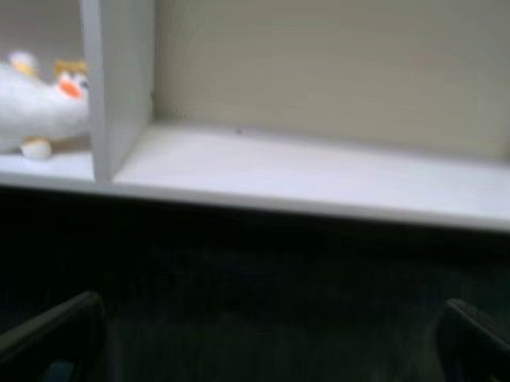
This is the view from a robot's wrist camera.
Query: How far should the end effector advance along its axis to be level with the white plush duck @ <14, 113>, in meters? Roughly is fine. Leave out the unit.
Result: 0.20
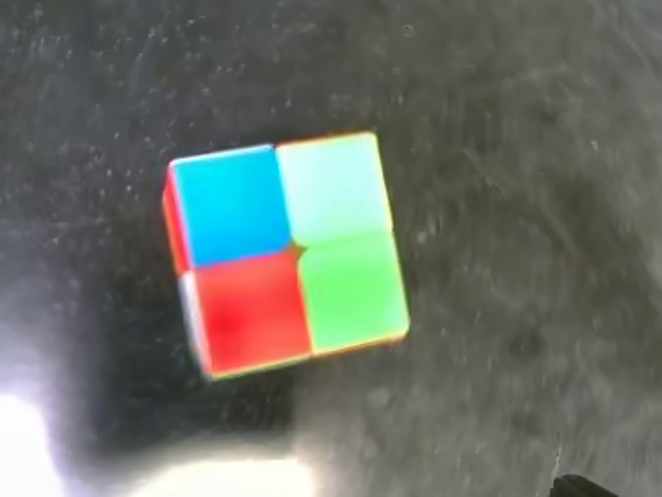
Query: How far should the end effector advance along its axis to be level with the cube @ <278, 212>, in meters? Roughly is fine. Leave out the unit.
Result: 0.06
